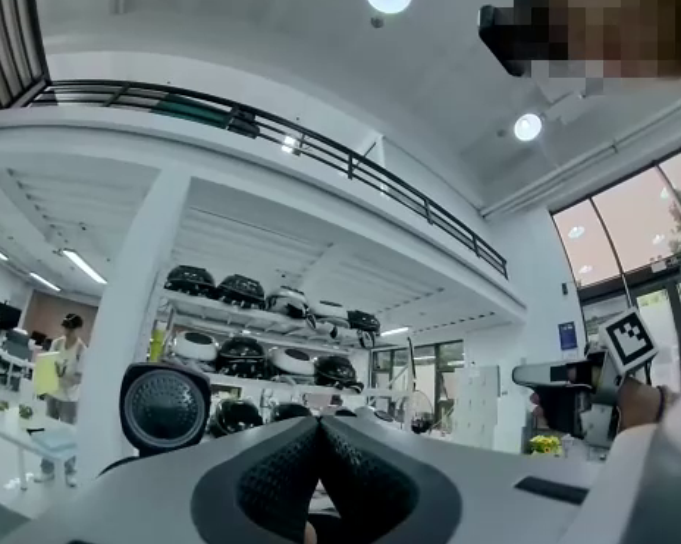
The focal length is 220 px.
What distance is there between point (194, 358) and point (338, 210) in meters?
1.51

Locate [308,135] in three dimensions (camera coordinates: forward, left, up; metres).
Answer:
(2.395, 0.324, 1.567)

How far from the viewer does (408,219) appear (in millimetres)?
2199

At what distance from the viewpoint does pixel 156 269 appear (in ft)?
3.40

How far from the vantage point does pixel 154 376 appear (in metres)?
0.45

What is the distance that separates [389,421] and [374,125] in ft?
13.34

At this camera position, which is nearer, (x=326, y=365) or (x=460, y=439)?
(x=326, y=365)

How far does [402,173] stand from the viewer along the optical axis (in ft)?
11.66

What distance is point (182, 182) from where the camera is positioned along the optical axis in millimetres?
1229

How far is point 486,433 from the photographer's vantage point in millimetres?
3105

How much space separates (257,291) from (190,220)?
148.1cm

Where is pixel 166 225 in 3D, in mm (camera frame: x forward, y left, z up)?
(1082, 995, 314)

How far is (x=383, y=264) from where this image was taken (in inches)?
112.55

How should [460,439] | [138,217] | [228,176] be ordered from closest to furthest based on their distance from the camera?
1. [138,217]
2. [228,176]
3. [460,439]

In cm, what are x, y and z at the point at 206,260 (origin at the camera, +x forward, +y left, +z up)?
(282.9, 187.8, 21.9)

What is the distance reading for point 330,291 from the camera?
372.6cm

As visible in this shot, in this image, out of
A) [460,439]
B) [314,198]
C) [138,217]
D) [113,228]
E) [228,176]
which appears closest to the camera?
[138,217]

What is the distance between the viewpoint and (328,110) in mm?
4222

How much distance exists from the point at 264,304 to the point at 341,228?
878 millimetres

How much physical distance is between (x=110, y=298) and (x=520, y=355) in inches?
217.83

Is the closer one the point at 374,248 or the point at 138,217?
the point at 138,217

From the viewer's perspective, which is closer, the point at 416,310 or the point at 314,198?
the point at 314,198

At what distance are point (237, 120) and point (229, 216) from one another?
3.416ft
